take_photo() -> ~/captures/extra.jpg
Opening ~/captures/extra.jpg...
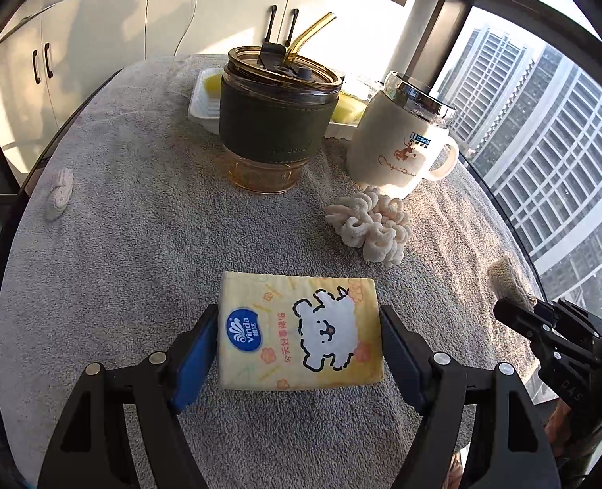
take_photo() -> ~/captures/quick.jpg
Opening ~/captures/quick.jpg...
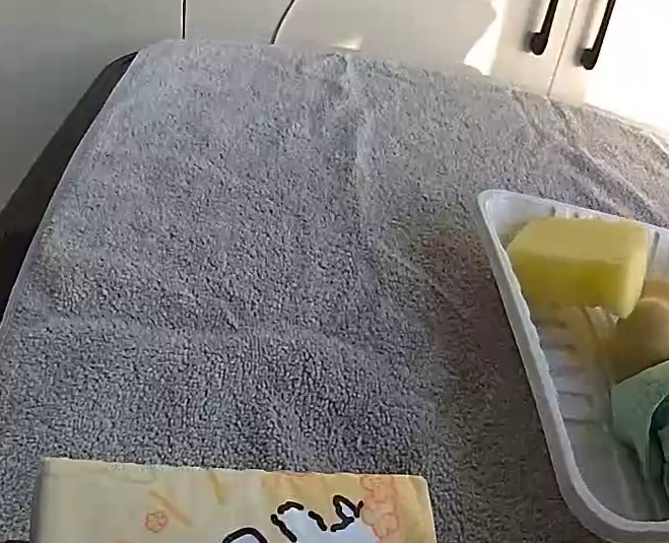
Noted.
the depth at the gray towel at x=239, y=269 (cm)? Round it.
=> Close to 29 centimetres.
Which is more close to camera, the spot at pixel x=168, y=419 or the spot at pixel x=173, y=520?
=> The spot at pixel x=173, y=520 is in front.
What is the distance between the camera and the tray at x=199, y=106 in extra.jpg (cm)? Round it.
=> I'd say 23 centimetres.
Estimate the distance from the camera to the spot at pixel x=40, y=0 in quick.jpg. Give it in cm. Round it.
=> The camera is 55 centimetres from the spot at pixel x=40, y=0 in quick.jpg.
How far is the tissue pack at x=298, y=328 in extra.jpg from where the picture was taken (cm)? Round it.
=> 10 centimetres, roughly.
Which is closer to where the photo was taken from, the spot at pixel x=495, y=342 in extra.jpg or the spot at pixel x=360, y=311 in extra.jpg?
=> I'd say the spot at pixel x=360, y=311 in extra.jpg.
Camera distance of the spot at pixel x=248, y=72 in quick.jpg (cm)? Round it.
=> Maybe 47 centimetres.
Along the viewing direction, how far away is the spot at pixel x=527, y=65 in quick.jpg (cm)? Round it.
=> The spot at pixel x=527, y=65 in quick.jpg sits about 62 centimetres away.
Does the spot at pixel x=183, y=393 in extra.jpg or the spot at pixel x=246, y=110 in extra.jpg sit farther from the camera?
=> I'd go with the spot at pixel x=246, y=110 in extra.jpg.
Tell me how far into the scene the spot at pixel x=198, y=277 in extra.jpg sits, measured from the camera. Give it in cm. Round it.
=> Around 15 centimetres.
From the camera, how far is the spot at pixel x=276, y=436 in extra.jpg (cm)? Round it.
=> Estimated at 11 centimetres.
